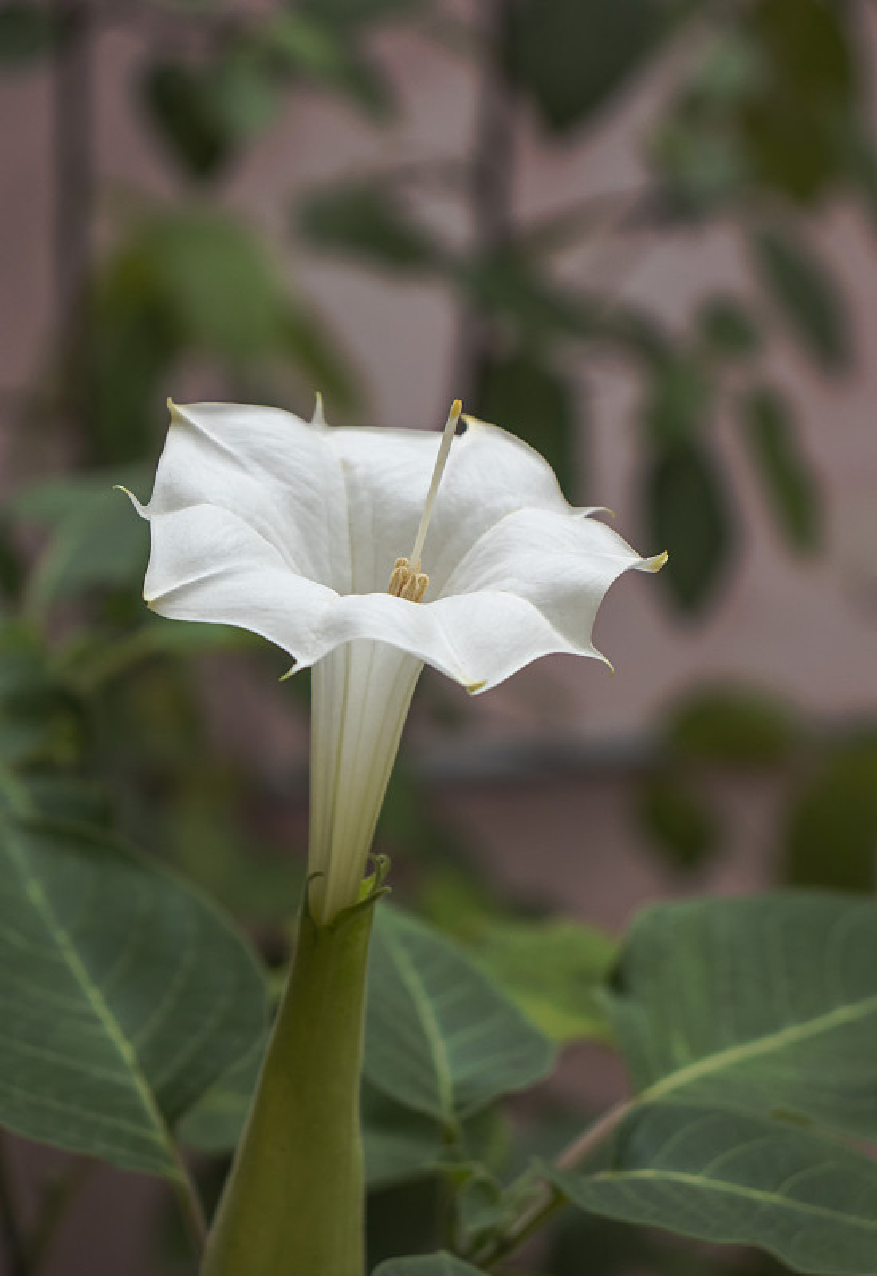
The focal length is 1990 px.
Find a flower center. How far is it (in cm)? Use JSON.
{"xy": [412, 565], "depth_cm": 39.1}
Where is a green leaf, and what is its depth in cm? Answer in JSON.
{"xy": [442, 1026], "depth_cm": 42.2}
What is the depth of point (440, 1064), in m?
0.414
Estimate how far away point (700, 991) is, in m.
0.443
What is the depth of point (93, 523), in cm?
55.3
